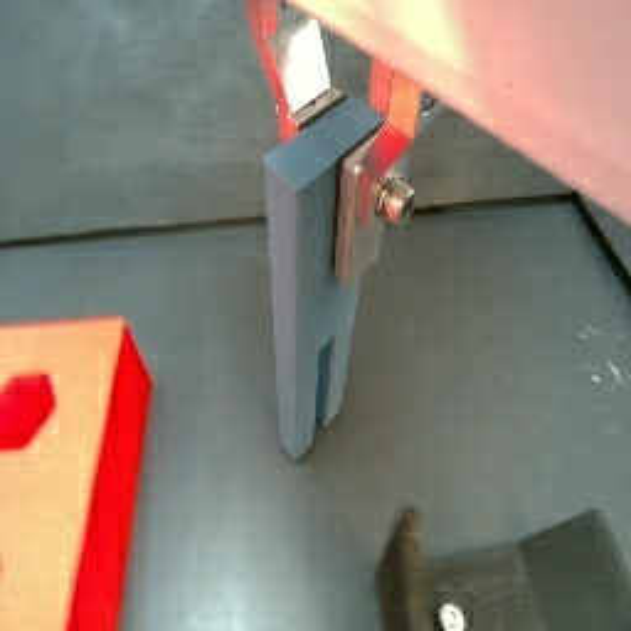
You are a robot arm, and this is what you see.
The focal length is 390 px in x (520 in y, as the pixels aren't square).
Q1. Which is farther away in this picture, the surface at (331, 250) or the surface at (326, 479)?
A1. the surface at (326, 479)

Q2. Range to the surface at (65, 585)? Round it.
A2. roughly 15 centimeters

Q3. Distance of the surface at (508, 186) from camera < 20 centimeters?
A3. no

